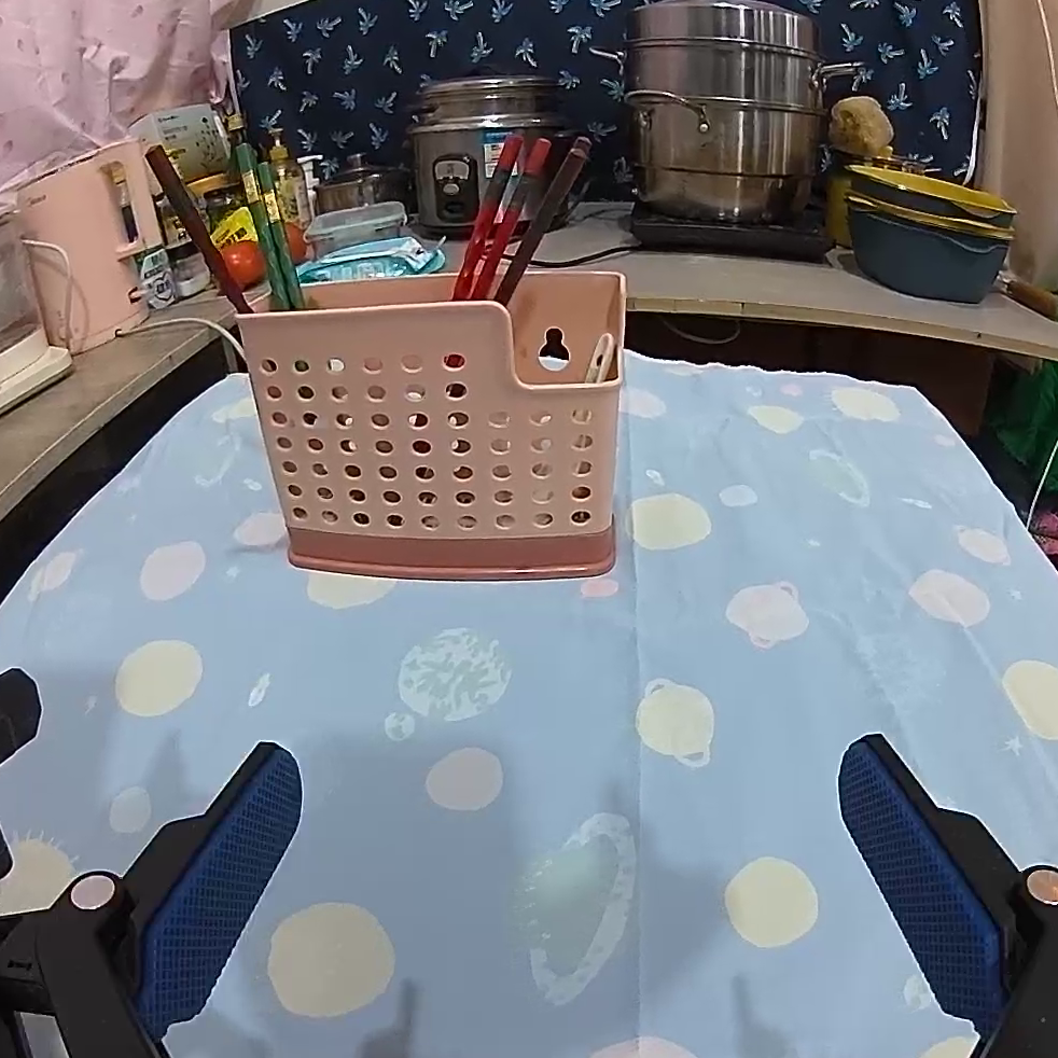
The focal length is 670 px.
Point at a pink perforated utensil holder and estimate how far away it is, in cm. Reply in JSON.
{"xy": [433, 433], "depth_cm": 30.3}
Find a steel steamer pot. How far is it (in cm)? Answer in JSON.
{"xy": [726, 79], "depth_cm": 66.8}
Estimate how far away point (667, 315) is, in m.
0.713
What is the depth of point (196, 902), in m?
0.069
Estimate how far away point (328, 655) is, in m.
0.304
